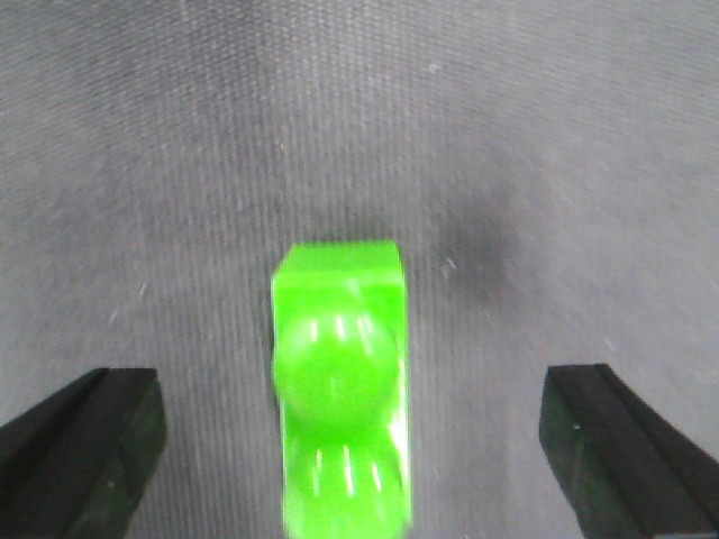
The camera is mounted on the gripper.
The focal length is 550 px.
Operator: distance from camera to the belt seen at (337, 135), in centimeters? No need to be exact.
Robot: 14 cm
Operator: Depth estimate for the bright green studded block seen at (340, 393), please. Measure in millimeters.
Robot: 119 mm
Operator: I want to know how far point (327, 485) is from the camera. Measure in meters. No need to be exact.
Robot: 0.12 m
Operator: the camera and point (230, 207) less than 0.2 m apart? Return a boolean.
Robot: true
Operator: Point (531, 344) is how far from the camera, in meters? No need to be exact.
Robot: 0.15 m
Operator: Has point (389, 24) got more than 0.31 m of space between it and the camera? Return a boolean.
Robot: false
